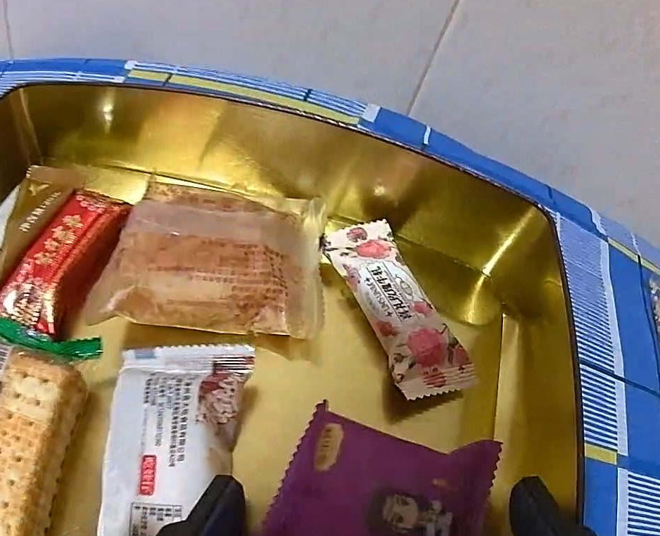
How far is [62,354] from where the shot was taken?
0.418 ft

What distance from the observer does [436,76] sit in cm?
27.9

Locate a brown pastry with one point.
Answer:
(211, 267)

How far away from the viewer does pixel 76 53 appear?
0.999ft

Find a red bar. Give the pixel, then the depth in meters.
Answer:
(49, 260), 0.148 meters

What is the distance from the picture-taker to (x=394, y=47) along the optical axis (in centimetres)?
27.1

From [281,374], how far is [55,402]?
8.3cm

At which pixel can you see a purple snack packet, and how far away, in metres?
(352, 478), 0.104 metres

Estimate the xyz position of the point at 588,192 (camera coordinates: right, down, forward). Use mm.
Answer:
(204, -72, 303)

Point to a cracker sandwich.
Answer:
(0, 464)

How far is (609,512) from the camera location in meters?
0.139

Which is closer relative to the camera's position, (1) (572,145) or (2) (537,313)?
(2) (537,313)

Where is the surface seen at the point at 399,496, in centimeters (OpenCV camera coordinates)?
(1.8, 5.9, 10.0)

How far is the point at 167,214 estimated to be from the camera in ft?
0.520

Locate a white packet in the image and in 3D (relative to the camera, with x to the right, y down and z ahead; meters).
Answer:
[169, 436], at (-0.049, 0.048, 0.115)

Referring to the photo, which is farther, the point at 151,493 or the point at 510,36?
the point at 510,36

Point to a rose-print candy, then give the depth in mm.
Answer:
(401,309), 154 mm

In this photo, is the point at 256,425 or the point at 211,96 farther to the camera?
the point at 211,96

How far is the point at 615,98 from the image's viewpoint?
241 mm

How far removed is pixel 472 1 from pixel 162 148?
205 millimetres

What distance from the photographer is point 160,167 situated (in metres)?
0.202

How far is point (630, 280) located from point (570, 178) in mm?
101

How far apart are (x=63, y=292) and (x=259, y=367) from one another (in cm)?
8.6
